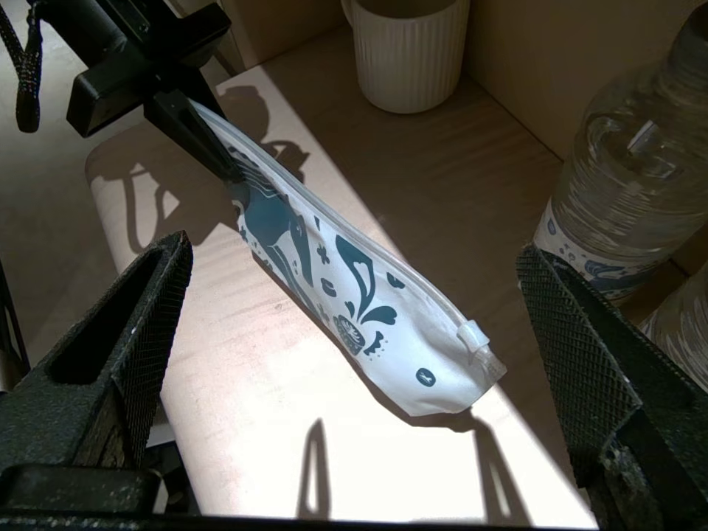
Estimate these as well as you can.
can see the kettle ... false
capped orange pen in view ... false
